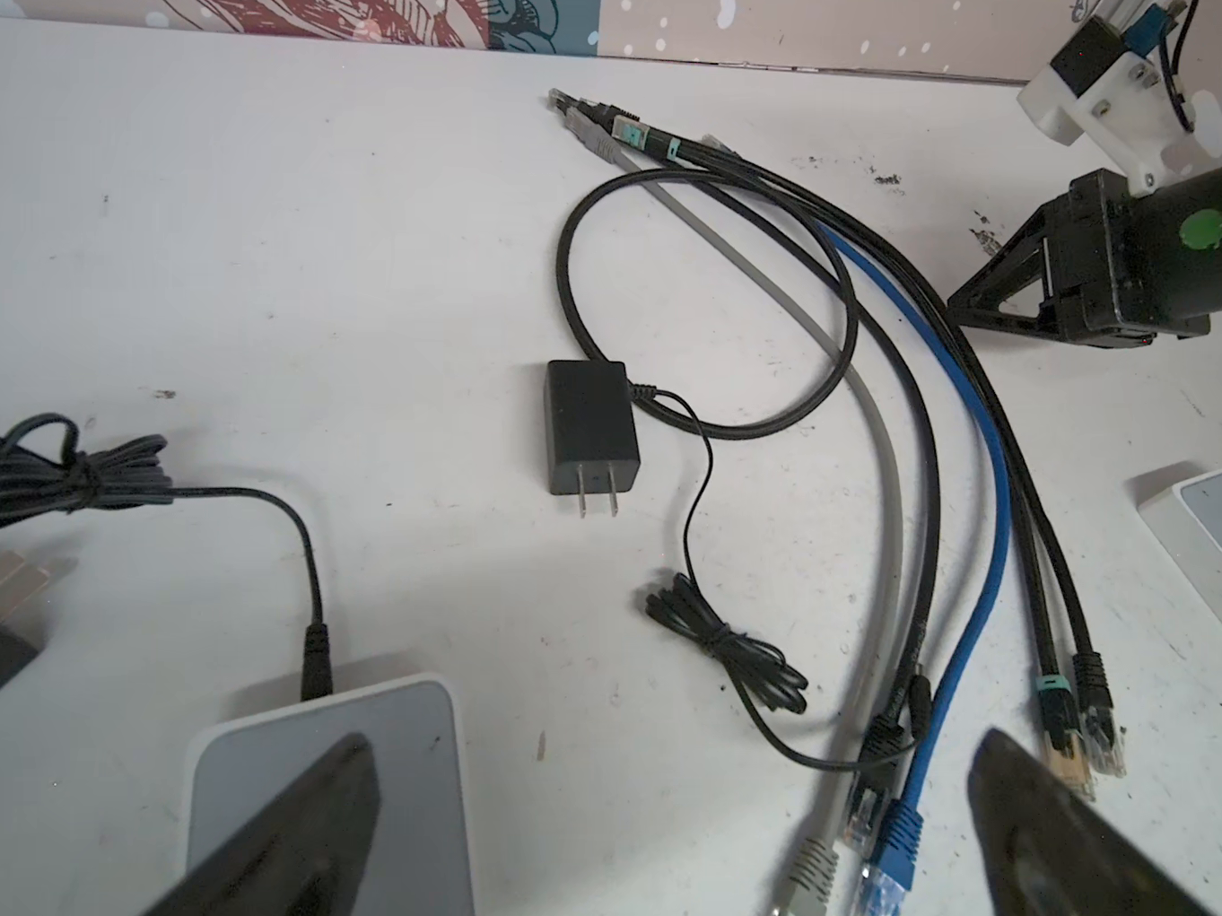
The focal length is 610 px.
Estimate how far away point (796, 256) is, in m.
0.385
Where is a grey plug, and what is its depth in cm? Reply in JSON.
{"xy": [795, 903], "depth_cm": 18.8}
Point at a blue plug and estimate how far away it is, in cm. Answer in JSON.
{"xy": [880, 899], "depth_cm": 19.5}
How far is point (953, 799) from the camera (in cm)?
22.6
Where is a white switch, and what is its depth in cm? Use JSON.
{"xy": [409, 782], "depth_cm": 16.9}
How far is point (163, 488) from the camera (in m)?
0.193
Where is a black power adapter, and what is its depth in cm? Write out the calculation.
Pixel: (593, 428)
Edge pixels: (588, 360), (595, 493)
Apparent size = sqrt((595 - 588)^2 + (493 - 360)^2) = 133 px
Actual size ≈ 5.4 cm
Depth = focal length * actual size / apparent size = 610 * 5.4 / 133 = 24.8 cm
